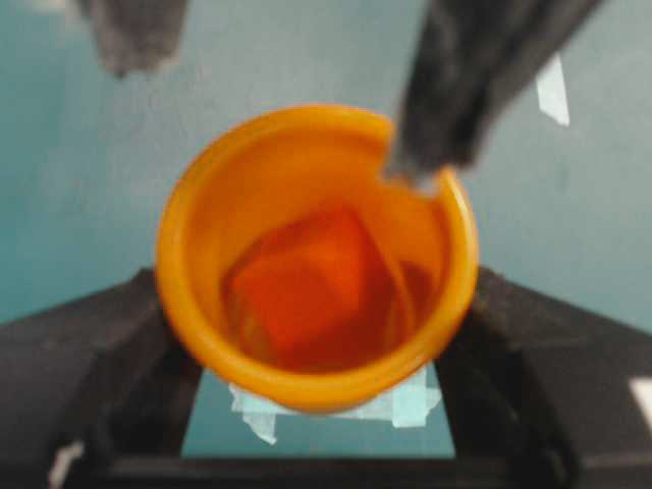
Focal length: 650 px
1. In terms of distance from the camera, by what margin does point (638, 124) exceed point (165, 300) in inches?
6.4 inches.
2. So which is further, point (265, 152) or point (188, 331)?
Point (265, 152).
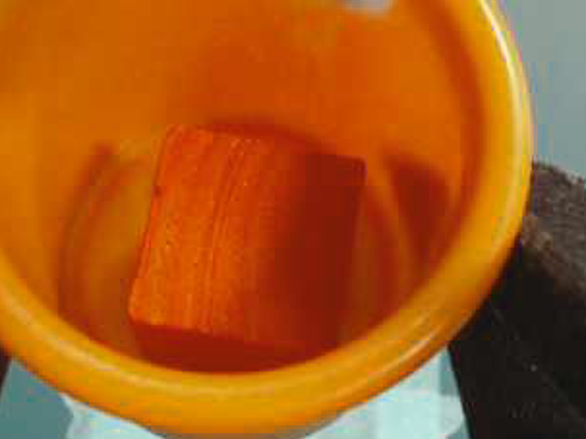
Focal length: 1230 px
3. In terms of distance from the camera, by what margin does point (548, 28) exceed point (138, 399) in inches?
6.1 inches.
4. So which is further, point (312, 279) or point (550, 86)?
Point (550, 86).
